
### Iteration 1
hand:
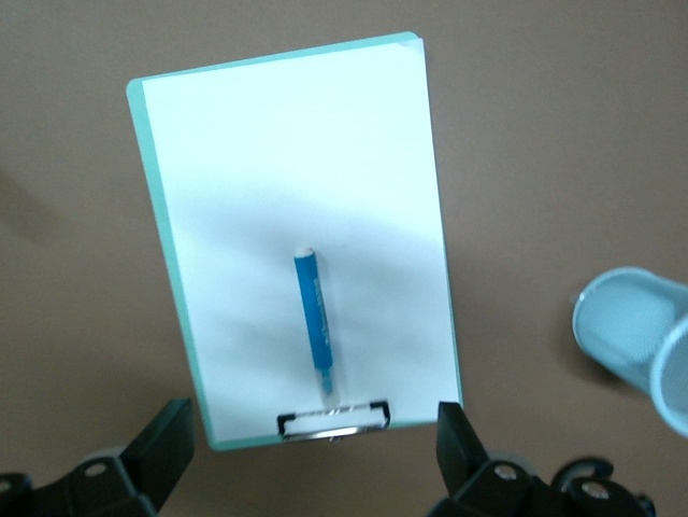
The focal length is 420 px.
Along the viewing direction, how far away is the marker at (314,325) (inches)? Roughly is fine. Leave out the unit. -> 13
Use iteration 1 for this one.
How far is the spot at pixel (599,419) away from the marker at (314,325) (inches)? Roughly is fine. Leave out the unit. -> 10
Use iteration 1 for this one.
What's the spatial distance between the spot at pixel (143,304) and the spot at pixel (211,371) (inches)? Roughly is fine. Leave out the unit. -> 3

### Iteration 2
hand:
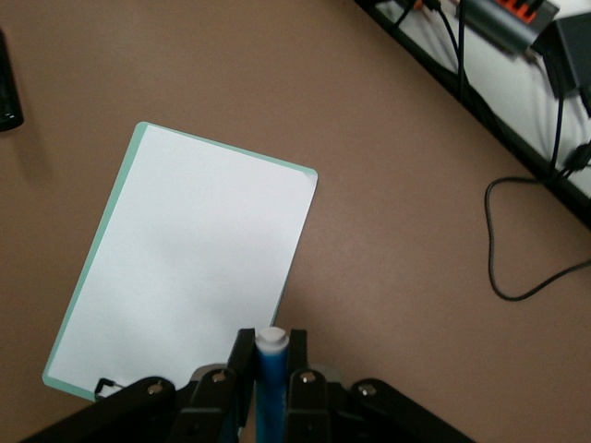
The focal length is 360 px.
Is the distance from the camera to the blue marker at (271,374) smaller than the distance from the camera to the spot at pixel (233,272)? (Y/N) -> Y.

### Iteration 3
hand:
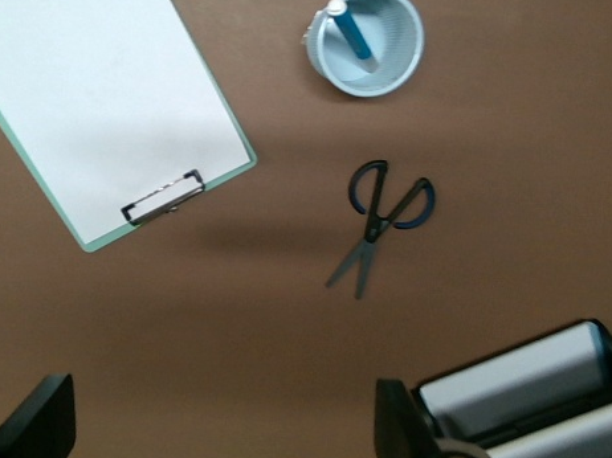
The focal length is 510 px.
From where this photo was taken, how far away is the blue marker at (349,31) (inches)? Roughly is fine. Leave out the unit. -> 17
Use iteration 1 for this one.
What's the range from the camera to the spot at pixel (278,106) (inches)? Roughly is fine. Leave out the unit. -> 12
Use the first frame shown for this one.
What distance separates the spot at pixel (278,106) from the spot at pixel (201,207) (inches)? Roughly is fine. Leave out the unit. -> 4
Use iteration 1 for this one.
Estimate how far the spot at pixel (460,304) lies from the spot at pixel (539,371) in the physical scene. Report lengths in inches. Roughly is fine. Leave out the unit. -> 4
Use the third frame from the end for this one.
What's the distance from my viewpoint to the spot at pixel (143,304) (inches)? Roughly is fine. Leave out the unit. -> 13
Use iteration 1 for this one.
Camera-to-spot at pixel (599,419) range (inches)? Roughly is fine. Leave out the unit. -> 14
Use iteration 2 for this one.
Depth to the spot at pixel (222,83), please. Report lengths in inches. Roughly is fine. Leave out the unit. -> 17
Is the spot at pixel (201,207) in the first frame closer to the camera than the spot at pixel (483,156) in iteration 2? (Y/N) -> Y.
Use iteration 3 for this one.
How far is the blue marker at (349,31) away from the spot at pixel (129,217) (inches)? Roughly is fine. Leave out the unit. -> 12
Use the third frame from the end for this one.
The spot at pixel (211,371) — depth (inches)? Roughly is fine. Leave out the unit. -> 14
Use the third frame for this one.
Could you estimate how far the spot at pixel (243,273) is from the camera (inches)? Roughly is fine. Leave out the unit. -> 23
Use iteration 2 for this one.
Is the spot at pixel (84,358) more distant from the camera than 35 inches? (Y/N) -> N.
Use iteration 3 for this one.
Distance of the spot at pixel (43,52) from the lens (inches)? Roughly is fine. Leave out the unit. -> 19
